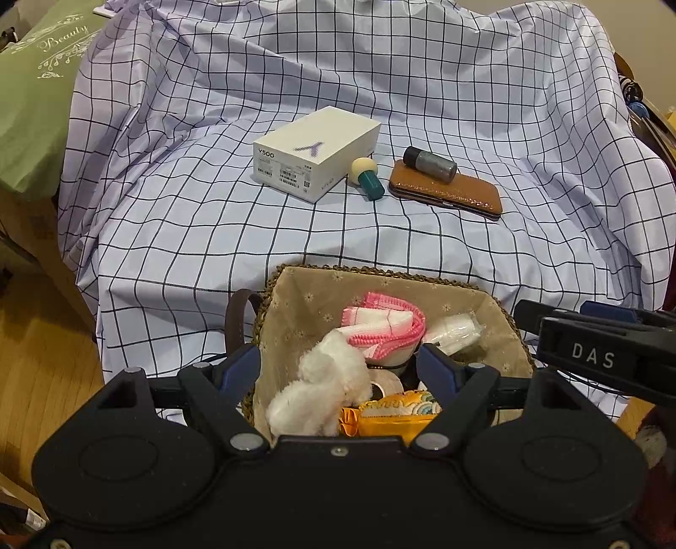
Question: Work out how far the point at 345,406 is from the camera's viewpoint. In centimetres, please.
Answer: 22.7 cm

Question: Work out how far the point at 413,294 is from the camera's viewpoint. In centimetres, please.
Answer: 31.1 cm

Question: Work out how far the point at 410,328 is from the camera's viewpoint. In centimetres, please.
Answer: 28.0 cm

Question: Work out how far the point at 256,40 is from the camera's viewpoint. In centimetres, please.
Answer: 43.7 cm

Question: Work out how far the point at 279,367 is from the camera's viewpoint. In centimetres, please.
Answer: 24.2 cm

